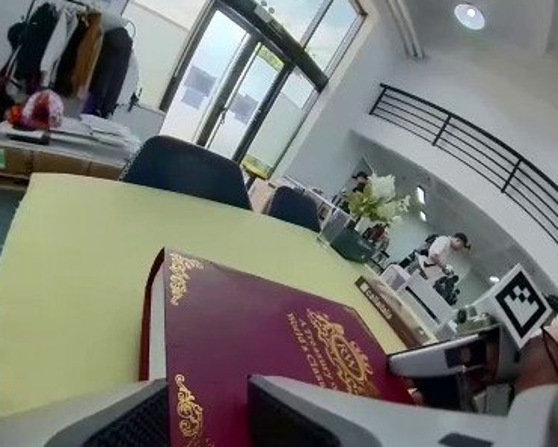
Q1. Of the spot at pixel 122,219 and the spot at pixel 14,127, which is a longer way from the camera?
A1. the spot at pixel 14,127

Q2. Can you see whether the spot at pixel 258,195 or the spot at pixel 362,89 is farther from the camera?
A2. the spot at pixel 362,89

Q3. how far between the spot at pixel 83,269 and the spot at pixel 362,89
A3. 567.5 centimeters

Q4. The spot at pixel 83,269 is how far from the camera?
A4. 16.0 centimeters

Q5. What's the distance from my viewpoint to the spot at pixel 311,133?
A5. 447.4 centimeters

Q6. From where this photo was taken, how far away is the spot at pixel 127,278?
A6. 18.8 centimeters

